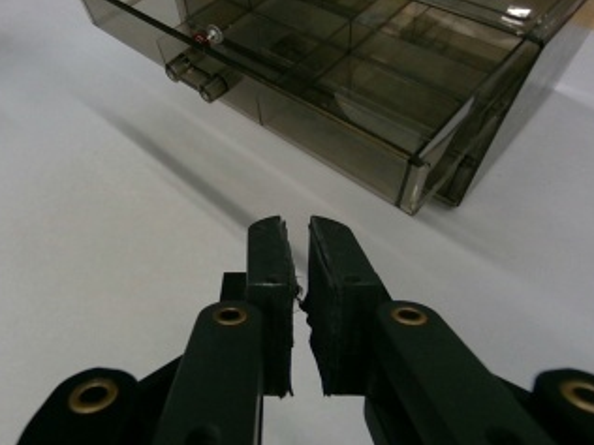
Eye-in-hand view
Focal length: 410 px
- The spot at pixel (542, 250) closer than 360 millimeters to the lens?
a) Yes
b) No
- a
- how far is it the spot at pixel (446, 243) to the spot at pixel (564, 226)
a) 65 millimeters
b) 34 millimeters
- a
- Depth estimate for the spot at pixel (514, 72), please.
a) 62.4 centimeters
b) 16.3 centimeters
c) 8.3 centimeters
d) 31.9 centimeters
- b
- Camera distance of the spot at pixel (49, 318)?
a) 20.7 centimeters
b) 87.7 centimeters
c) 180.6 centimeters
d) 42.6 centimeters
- a
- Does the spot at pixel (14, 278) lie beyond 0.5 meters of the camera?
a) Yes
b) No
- b
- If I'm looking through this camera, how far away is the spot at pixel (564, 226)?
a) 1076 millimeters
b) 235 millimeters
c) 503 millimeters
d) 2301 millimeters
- b
